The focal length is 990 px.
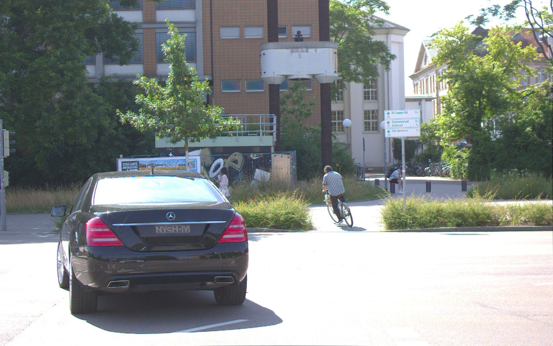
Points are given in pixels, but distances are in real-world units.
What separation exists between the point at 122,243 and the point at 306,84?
46.2 metres

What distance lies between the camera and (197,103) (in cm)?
2977

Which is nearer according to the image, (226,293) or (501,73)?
(226,293)

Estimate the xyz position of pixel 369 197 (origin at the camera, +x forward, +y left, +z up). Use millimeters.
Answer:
(39349, -3802, -1130)

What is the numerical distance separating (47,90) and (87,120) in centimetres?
214

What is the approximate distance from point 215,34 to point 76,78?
2787cm

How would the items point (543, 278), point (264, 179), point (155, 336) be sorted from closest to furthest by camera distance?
point (155, 336) < point (543, 278) < point (264, 179)

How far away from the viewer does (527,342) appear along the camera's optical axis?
27.0 feet

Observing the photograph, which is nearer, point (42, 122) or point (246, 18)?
point (42, 122)

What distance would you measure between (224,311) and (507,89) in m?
57.4

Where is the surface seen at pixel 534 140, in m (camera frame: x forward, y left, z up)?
(58.09, -15.31, 1.71)

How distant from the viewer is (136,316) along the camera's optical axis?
403 inches

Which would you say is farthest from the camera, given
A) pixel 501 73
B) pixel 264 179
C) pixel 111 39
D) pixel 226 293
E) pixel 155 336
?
pixel 501 73

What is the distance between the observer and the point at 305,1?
2643 inches

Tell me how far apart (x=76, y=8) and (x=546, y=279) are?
31.8 m

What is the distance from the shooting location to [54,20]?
4185 centimetres

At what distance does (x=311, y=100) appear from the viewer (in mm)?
67246

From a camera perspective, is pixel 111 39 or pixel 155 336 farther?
pixel 111 39

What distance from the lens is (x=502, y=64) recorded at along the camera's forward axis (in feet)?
221

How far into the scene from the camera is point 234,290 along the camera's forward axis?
9632 mm

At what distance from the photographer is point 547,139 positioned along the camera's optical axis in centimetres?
5808

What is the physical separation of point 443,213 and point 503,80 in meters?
37.6

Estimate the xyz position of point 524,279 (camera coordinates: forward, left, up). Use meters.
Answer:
(13.48, -3.42, -1.49)
